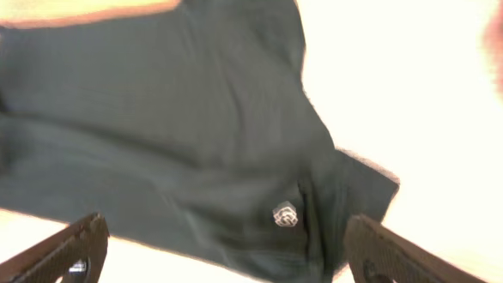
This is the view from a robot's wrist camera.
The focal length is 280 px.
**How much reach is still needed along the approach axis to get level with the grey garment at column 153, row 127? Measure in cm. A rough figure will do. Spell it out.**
twenty-seven centimetres

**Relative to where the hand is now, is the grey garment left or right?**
left

